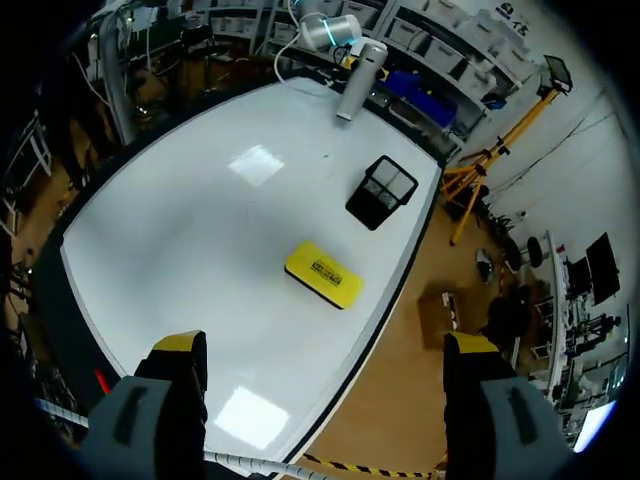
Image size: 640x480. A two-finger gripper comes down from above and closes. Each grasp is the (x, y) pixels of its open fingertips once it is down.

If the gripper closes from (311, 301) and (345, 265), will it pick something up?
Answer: Yes

